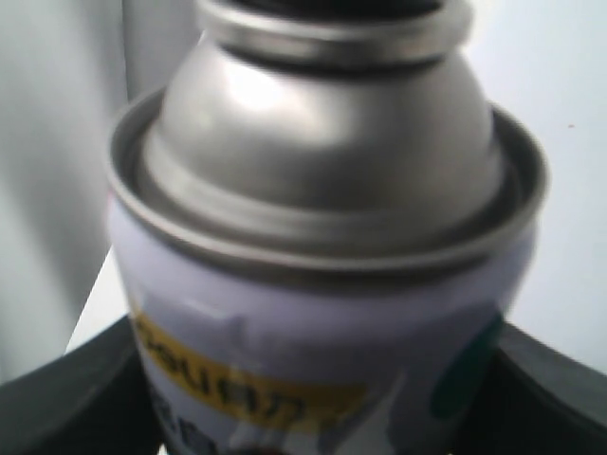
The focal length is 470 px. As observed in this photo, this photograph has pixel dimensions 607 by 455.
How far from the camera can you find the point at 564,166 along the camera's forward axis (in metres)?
0.167

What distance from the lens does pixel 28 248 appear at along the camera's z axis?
654 mm

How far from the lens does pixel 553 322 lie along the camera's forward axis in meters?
0.158

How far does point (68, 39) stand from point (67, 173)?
0.177m

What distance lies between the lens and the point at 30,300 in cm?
69.1

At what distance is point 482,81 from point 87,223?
2.061 ft

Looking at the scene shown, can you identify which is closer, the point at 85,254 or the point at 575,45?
the point at 575,45

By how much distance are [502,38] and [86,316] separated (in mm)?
446

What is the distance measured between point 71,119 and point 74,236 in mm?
172

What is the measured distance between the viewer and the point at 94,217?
68.9 cm

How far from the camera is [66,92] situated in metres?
0.602

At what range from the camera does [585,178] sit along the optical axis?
16.1 cm

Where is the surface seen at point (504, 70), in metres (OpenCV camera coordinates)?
(0.083, -0.056, 0.193)

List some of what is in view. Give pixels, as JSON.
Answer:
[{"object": "spray can", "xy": [322, 275]}]

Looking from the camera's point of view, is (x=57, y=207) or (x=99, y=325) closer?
(x=99, y=325)

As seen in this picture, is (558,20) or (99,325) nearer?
(558,20)

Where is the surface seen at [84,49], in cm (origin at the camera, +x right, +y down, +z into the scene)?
(-27.3, -19.7, 59.2)

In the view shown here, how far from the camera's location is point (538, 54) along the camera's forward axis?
7.24 inches
